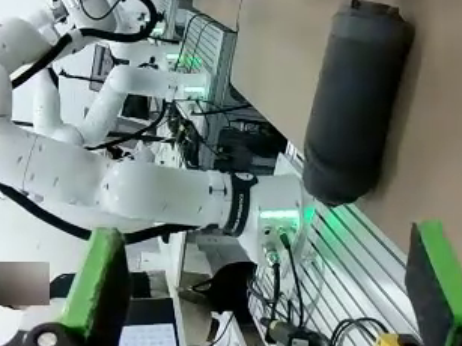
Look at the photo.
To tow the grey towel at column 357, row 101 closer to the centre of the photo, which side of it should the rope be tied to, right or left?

left

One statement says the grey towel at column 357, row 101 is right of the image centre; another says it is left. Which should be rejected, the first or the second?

the second

